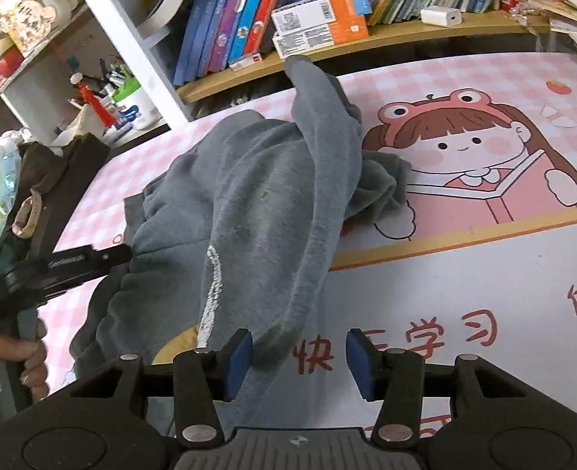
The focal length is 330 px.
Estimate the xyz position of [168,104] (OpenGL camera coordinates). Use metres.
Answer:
(-0.208, 0.229, -0.521)

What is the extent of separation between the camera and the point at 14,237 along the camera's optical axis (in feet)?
1.588

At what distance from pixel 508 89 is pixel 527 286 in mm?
282

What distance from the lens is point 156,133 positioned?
2.130 ft

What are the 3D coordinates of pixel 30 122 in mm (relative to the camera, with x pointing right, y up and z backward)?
(-640, 291, -610)

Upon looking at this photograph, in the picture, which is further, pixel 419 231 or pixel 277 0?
pixel 277 0

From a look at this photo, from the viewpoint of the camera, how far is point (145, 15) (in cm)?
49.8

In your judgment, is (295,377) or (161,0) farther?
(161,0)

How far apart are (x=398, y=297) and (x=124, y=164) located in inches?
21.12

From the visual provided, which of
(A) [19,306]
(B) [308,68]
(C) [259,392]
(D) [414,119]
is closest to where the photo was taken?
(C) [259,392]

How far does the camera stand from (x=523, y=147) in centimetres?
25.6

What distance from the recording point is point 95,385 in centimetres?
7.0

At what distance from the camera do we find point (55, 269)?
203 mm

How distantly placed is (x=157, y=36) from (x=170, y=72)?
95mm

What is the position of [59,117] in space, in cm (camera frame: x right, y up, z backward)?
(-61.0, 32.3, -69.3)

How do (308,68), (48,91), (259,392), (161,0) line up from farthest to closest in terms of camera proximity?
(48,91), (161,0), (308,68), (259,392)

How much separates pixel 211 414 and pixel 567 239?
0.263 m

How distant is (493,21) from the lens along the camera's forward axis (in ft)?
1.257

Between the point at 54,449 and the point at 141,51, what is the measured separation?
0.557 meters

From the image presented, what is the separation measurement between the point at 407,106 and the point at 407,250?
0.208m

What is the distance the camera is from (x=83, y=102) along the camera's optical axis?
2.289 feet

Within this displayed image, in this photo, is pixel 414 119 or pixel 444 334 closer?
pixel 444 334

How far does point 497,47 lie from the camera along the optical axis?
1.368 feet
